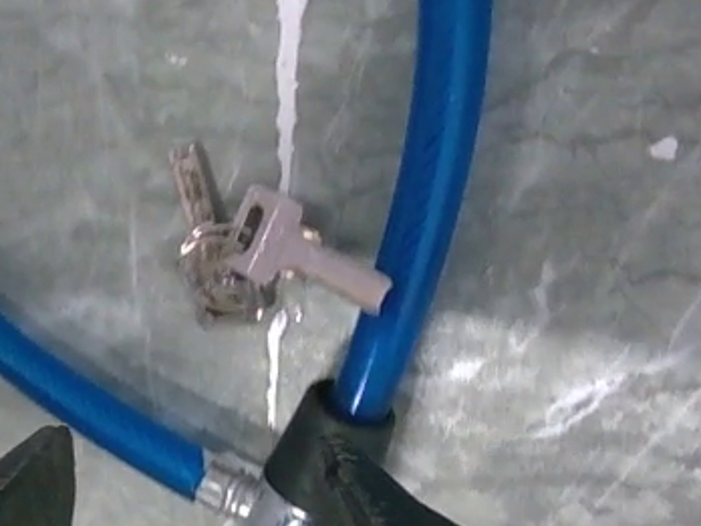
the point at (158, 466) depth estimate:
7.6 inches.
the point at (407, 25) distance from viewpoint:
6.6 inches.
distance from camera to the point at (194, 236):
7.5 inches.
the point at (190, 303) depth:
7.8 inches.
